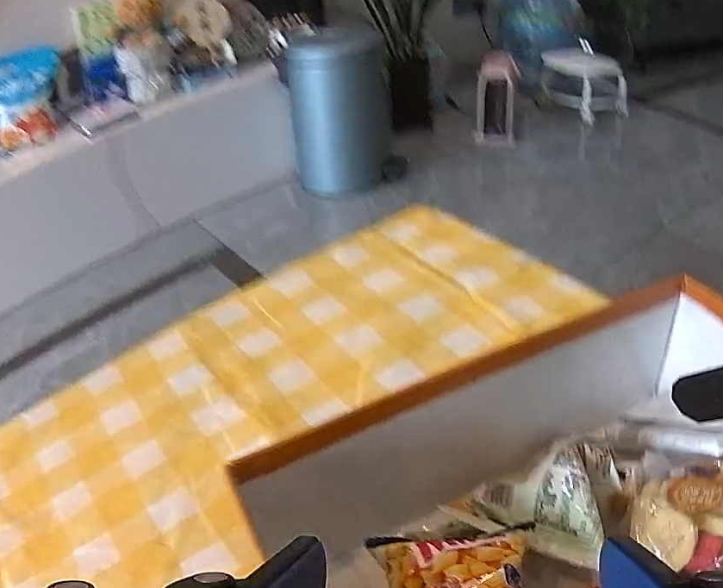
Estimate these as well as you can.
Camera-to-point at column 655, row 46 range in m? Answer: Around 2.33 m
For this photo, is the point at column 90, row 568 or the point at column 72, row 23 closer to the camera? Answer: The point at column 90, row 568
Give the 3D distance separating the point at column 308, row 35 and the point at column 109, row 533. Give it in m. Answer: Around 1.34 m
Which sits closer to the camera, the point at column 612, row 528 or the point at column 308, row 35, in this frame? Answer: The point at column 612, row 528
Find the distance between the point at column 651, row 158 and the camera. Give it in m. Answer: Around 1.67 m
